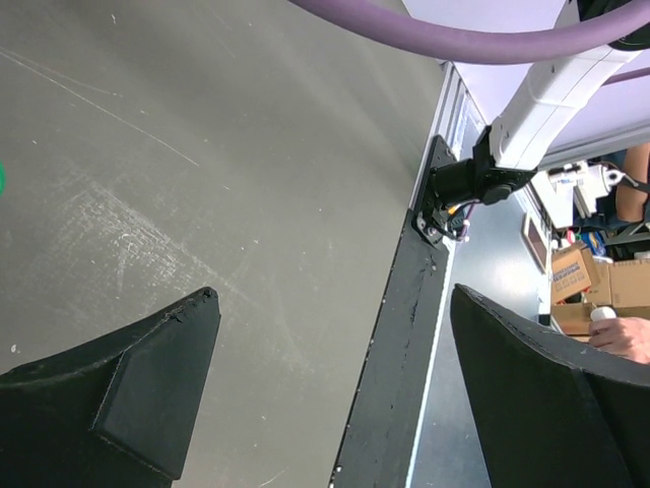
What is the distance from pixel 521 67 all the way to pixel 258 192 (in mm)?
648

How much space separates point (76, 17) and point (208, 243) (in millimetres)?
181

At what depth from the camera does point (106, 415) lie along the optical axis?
0.08m

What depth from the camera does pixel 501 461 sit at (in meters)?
0.10

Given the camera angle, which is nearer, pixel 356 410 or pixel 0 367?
pixel 0 367

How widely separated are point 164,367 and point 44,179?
207 mm

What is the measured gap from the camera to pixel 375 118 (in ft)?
1.75

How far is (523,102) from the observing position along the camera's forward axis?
42.1 cm

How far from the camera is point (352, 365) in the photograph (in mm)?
421

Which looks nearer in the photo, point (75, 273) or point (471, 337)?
point (471, 337)

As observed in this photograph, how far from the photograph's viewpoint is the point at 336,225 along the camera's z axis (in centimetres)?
44.0

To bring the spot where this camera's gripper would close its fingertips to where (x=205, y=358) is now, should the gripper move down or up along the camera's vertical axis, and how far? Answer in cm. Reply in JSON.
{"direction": "down", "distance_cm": 2.0}

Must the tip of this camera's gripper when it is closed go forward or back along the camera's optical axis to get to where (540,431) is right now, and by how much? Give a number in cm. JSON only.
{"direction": "back", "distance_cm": 6.7}

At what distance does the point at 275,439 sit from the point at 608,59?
1.390 ft

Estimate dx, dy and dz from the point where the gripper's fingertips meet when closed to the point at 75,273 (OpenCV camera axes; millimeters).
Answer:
(-161, -1, 98)

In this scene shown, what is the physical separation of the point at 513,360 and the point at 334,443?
0.33 metres

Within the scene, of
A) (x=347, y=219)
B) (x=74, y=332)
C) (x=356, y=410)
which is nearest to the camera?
(x=74, y=332)

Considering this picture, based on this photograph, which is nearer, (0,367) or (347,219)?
(0,367)

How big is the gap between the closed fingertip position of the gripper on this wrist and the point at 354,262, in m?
0.30

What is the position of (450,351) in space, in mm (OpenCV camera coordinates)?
(174, 154, 572)

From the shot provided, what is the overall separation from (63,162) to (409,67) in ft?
1.79

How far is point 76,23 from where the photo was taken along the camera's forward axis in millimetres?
273

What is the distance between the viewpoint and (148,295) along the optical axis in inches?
10.93

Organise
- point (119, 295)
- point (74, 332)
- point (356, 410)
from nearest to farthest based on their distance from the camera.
point (74, 332) → point (119, 295) → point (356, 410)

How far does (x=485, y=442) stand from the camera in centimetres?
11.3

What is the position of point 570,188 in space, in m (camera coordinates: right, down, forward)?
(0.681, -0.159, 1.115)

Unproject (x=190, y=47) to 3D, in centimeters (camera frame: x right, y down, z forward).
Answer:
(-12.0, -16.9, 33.8)
